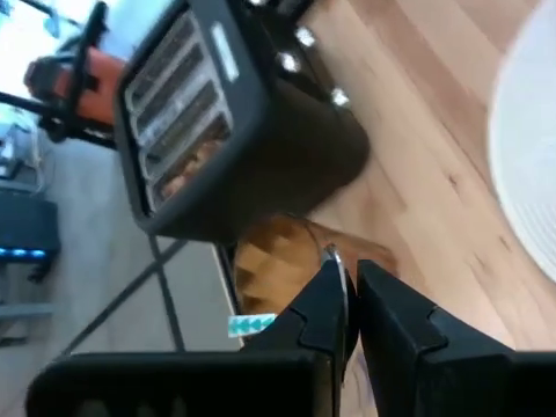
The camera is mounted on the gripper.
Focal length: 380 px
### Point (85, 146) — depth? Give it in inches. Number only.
127.6

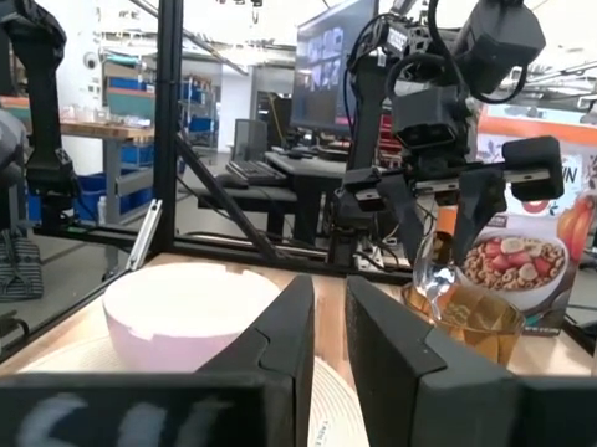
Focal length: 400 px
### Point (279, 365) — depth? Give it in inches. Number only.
2.4

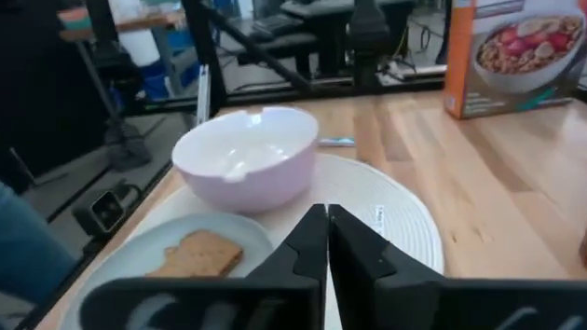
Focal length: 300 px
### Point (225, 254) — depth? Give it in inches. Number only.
12.4

